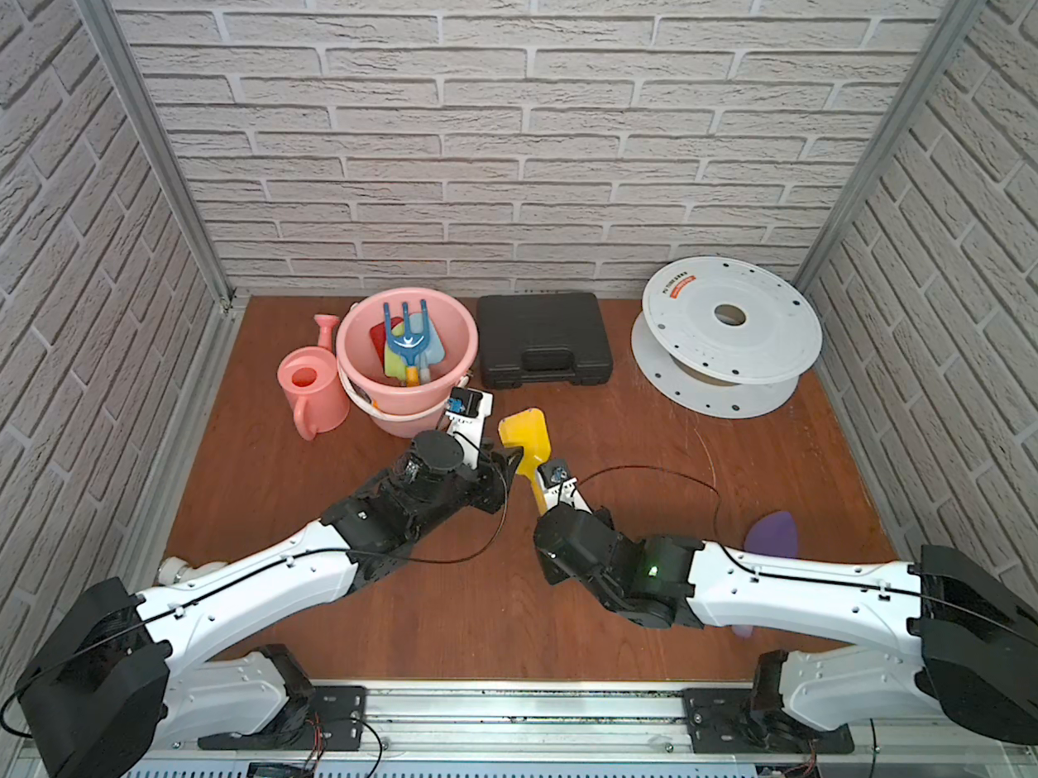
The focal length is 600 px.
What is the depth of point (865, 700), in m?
0.547
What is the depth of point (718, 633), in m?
0.830
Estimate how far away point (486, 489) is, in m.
0.702
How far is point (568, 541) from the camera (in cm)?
59.8
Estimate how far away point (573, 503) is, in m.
0.711
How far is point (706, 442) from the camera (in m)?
1.020
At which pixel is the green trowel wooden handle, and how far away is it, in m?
(394, 364), 1.000 m
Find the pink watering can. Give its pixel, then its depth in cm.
(321, 402), 94.5 cm
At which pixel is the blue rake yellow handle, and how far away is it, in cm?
(410, 351), 99.1 cm
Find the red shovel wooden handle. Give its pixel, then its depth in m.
(378, 342), 1.000 m
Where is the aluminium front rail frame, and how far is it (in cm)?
(524, 761), 72.3 cm
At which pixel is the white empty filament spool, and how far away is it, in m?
(729, 338), 1.038 m
